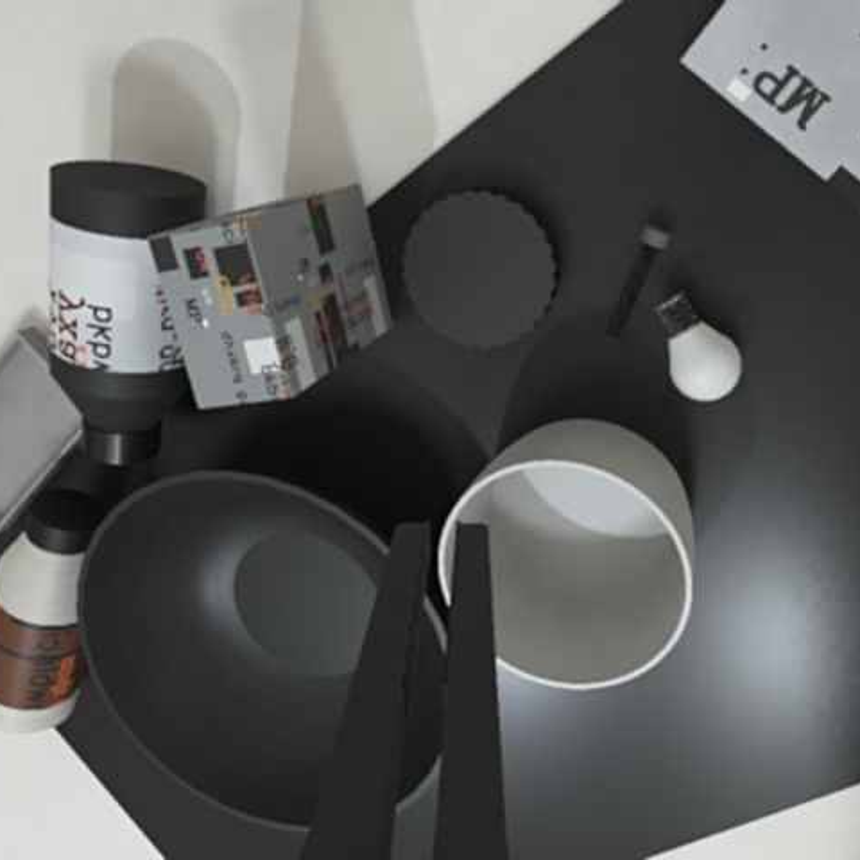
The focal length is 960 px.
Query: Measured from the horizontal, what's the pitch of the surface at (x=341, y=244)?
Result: 90 deg
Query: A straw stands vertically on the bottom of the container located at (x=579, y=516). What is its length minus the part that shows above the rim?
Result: 5.0 cm
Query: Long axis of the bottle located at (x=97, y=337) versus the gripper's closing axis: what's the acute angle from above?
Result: 79 deg
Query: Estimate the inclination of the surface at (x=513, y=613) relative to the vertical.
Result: 5 deg
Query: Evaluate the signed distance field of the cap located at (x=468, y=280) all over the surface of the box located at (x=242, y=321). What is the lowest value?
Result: 1.3 cm
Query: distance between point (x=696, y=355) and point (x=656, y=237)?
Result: 4.1 cm
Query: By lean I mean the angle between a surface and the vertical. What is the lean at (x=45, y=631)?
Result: 54 deg
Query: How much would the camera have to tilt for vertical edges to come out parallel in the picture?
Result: 62 deg
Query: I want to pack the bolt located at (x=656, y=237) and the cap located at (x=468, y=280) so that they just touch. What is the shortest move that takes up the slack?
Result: 2.1 cm
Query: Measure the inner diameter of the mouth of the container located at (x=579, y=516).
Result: 8.3 cm
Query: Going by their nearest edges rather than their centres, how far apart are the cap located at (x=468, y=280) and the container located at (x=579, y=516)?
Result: 3.4 cm
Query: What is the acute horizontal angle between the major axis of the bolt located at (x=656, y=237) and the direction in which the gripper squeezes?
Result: 69 deg
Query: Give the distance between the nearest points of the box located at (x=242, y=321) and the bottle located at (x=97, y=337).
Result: 1.9 cm
